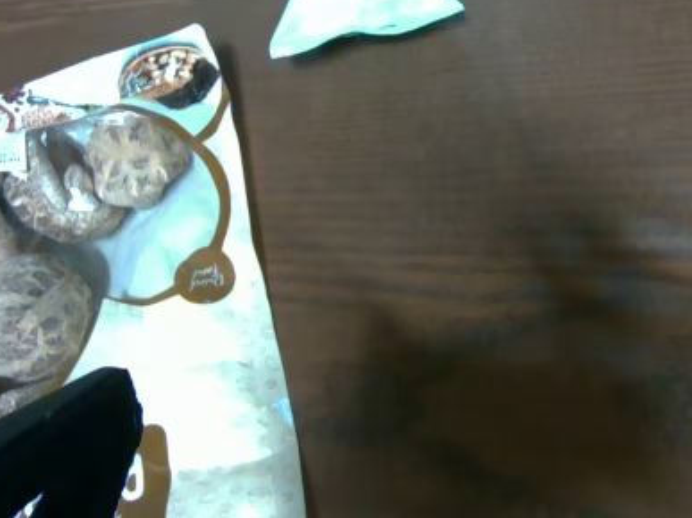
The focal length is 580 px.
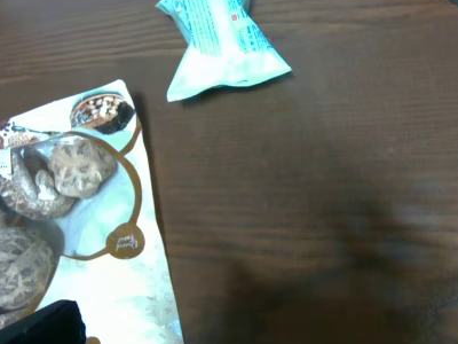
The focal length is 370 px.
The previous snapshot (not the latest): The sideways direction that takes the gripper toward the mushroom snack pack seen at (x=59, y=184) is left.
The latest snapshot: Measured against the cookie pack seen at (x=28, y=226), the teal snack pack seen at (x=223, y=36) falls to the right in the image.
